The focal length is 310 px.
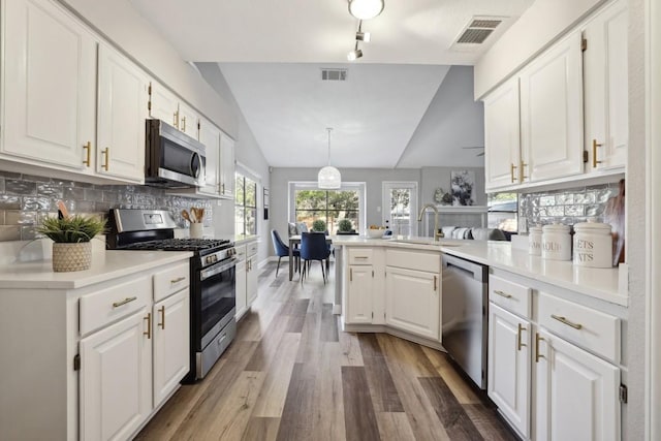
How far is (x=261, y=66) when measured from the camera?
13.6 ft

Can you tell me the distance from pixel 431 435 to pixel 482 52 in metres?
2.60

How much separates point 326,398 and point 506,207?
413cm

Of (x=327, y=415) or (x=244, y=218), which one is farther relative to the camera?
(x=244, y=218)

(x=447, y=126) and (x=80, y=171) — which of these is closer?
(x=80, y=171)

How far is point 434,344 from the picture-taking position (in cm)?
250

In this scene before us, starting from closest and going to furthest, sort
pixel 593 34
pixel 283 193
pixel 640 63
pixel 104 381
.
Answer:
pixel 640 63, pixel 104 381, pixel 593 34, pixel 283 193

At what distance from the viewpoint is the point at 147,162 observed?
2.00 m

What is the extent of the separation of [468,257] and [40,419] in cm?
209

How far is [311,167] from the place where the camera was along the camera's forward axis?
25.3 ft

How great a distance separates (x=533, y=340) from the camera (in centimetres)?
132

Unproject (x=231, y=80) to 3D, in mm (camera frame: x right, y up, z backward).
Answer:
(-1422, 2025, -4484)

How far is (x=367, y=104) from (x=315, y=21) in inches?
117

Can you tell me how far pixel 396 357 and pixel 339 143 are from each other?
483 centimetres

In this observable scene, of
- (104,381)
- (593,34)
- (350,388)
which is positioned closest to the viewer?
(104,381)

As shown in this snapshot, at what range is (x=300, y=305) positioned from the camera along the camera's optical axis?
12.3 ft

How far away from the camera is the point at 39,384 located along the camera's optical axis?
3.47 feet

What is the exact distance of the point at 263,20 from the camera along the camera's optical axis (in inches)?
81.4

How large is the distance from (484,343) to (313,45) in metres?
2.34

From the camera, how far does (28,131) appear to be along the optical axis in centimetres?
122

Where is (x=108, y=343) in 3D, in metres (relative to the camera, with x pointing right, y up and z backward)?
(-0.88, -0.49, -1.23)

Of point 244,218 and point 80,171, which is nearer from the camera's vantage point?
point 80,171

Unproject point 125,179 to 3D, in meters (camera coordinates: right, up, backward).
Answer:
(-1.20, 0.24, -1.82)
